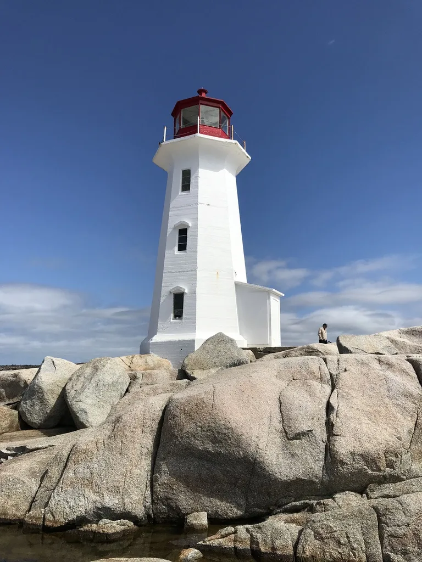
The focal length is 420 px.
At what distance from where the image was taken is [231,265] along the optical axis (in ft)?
67.8

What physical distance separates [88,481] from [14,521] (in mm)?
1688

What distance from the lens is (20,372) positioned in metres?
16.1

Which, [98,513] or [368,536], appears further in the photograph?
[98,513]

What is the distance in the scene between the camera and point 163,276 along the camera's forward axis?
20688 millimetres

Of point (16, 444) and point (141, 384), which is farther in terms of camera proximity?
point (141, 384)

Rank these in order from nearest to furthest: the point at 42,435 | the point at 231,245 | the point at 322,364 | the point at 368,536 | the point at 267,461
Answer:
1. the point at 368,536
2. the point at 267,461
3. the point at 322,364
4. the point at 42,435
5. the point at 231,245

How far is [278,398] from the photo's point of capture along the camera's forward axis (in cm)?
905

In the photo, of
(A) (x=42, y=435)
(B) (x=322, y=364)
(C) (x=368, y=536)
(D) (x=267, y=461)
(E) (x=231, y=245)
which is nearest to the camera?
(C) (x=368, y=536)

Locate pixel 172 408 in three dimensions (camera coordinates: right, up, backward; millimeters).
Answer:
(-845, -2788, -9141)

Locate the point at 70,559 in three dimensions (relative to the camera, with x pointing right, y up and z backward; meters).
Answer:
(-2.44, -4.84, -7.27)

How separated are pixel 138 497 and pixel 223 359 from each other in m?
6.08

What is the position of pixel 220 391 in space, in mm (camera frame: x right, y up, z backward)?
(210, -2409, -9156)

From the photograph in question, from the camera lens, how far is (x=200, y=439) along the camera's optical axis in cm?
855

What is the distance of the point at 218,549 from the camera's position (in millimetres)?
7195

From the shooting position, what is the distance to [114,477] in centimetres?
871

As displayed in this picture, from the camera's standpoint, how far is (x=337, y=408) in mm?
8805

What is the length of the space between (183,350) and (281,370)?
9420 millimetres

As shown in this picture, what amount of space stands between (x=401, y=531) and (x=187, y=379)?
772 centimetres

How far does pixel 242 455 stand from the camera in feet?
27.2

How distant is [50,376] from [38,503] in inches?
179

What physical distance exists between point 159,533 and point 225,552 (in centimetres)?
160

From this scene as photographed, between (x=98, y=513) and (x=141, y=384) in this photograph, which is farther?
(x=141, y=384)
